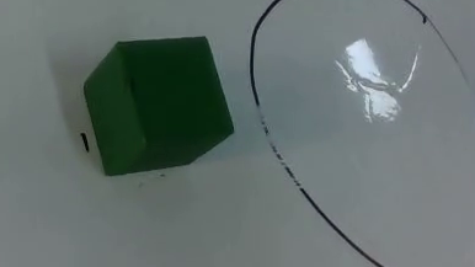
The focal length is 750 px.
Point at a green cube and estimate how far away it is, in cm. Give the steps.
Pixel: (155, 100)
Endpoints: (92, 119), (220, 85)
Apparent size = sqrt((220 - 92)**2 + (119 - 85)**2) = 132 px
Physical size ~ 6.6 cm
Depth = focal length * physical size / apparent size = 750 * 6.6 / 132 = 37.5 cm
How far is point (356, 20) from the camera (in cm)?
48.9
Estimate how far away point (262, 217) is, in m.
0.408
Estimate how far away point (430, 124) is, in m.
0.482
